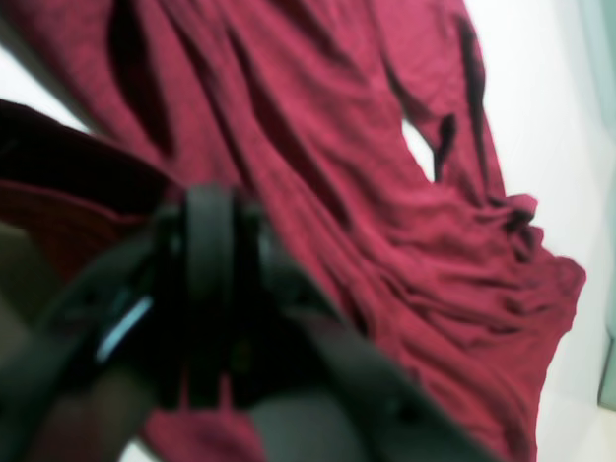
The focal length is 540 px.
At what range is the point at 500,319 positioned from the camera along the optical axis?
53.5 centimetres

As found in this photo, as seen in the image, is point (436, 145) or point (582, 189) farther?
point (582, 189)

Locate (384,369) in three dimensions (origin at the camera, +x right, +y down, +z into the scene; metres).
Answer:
(0.010, 0.019, 0.076)

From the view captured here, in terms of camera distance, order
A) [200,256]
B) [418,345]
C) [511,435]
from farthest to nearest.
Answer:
[511,435] → [418,345] → [200,256]

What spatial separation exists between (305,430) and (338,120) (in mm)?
277

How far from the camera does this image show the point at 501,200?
532 mm

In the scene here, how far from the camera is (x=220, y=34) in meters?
0.250

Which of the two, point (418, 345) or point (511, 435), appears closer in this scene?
point (418, 345)

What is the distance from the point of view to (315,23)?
310mm

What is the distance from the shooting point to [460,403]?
1.617 feet

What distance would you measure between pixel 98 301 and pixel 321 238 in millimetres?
254

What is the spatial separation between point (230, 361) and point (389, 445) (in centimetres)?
4.7

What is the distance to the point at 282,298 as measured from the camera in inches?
3.52

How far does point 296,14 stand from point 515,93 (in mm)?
329

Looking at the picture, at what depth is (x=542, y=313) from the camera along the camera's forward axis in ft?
1.992

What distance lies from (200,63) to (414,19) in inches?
8.81

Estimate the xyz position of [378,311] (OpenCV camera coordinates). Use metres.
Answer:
(0.046, 0.055, 0.379)

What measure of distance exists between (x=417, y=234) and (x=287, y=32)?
0.609 ft

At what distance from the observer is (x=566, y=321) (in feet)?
2.157

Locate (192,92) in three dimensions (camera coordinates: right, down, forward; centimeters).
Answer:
(-5.3, -6.4, 24.3)

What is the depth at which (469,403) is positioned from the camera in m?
0.511

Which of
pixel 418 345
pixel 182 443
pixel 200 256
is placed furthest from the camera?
pixel 418 345

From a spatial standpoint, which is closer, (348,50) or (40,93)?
(40,93)
